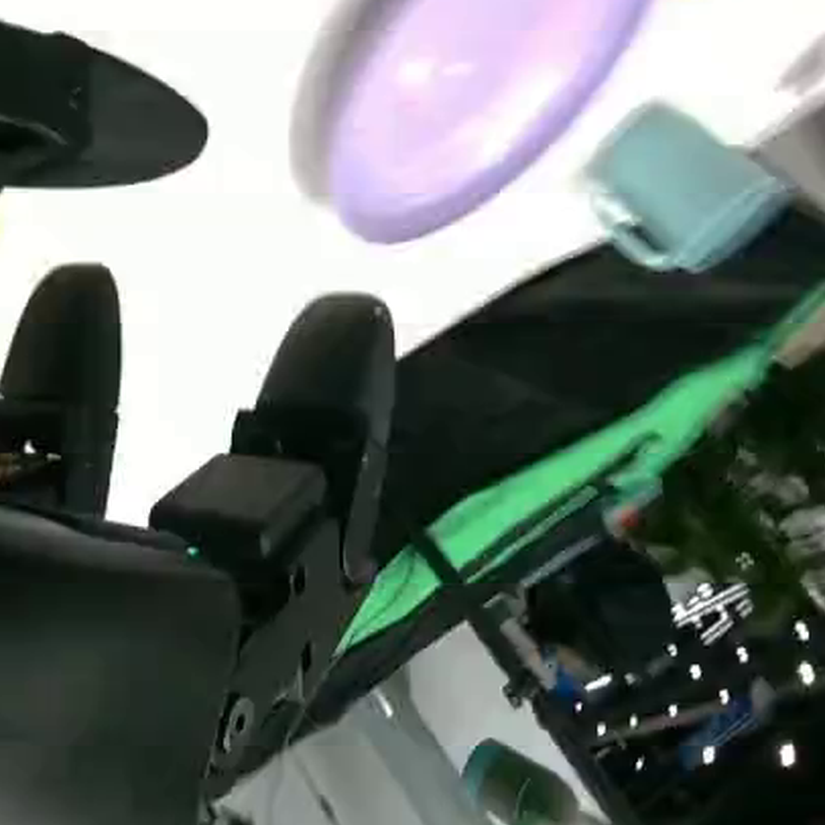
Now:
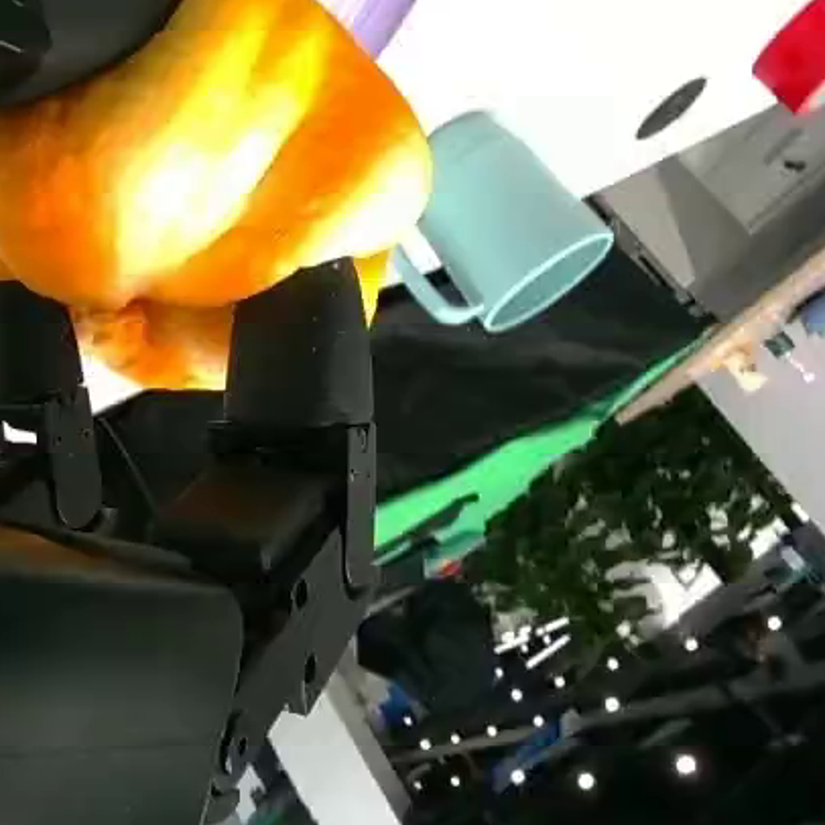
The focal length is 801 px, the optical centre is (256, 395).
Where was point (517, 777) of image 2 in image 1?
[708, 754]
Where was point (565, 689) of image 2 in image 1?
[750, 661]
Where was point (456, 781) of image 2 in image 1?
[640, 764]
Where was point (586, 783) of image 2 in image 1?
[788, 755]
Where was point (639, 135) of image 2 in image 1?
[777, 87]
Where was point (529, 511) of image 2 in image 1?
[687, 468]
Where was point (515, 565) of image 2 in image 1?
[680, 525]
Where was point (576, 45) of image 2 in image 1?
[723, 33]
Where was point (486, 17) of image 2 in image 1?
[658, 31]
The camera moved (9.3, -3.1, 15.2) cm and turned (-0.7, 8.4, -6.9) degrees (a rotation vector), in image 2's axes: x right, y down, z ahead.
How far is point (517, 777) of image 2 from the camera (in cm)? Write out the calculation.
Match in image 1: (708, 754)
Lens distortion: small
Without the rotation = (708, 754) rotated by (0.7, -8.4, 6.9) degrees = (521, 761)
Shift in y = 761 - 777 = -16 px
Pixels from centre = 761 - 395 = 366 px
Depth = (focal length * move down - pixels from centre * move ahead) / shift = (801 * (-3.1) - 366 * 15.2) / (-16) = (-2483.1 - 5563.2) / (-16) = -8046.3 / (-16) = 502.9 cm
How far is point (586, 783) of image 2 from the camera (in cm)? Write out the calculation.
Match in image 1: (788, 755)
Lens distortion: too large to triangulate
Estimated depth ~ 478.9 cm
